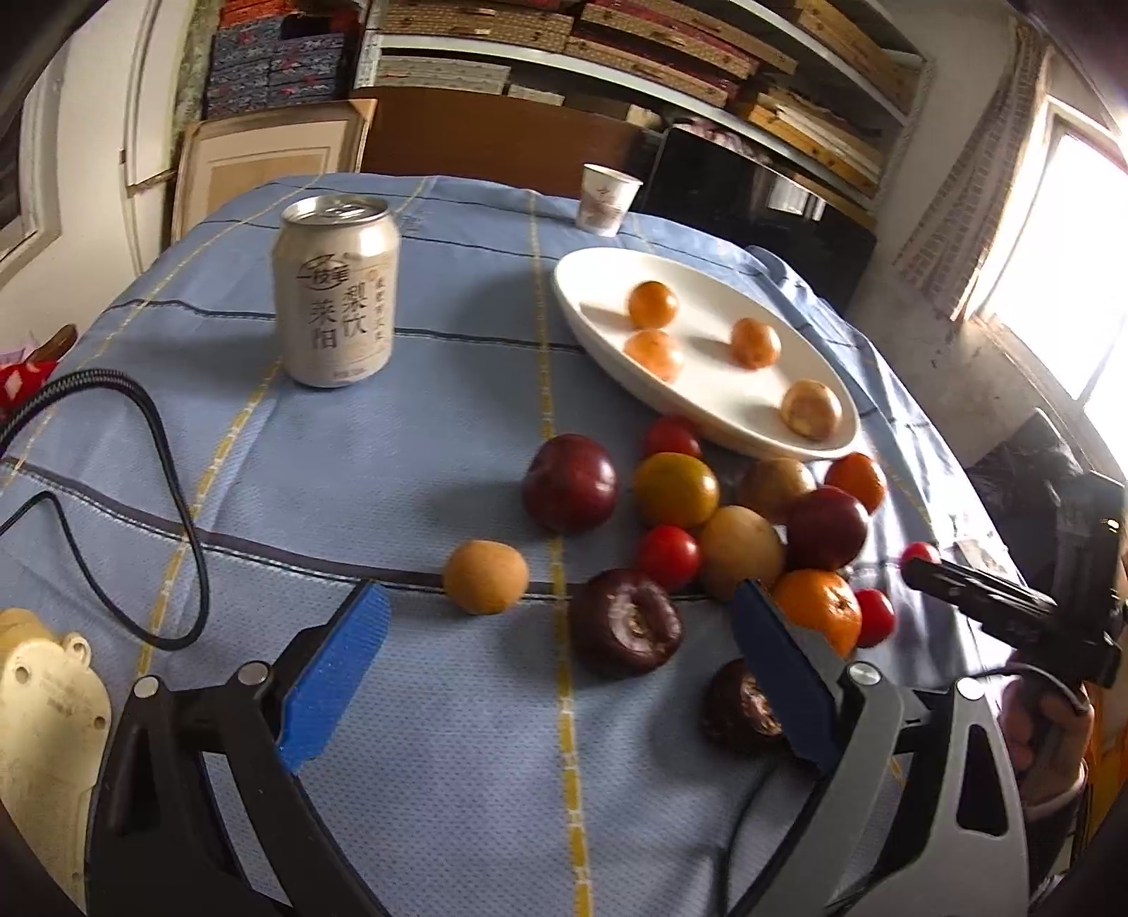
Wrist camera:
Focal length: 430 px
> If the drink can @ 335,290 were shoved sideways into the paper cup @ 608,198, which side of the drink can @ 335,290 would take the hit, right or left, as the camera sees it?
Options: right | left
right
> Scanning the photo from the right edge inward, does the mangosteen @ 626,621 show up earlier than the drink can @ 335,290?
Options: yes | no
yes
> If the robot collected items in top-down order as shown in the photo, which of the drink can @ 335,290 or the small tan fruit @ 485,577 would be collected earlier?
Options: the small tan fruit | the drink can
the drink can
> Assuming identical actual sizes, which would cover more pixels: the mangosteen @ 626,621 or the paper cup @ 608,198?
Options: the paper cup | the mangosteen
the mangosteen
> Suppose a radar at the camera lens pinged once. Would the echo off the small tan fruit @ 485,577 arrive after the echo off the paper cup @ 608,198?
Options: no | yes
no
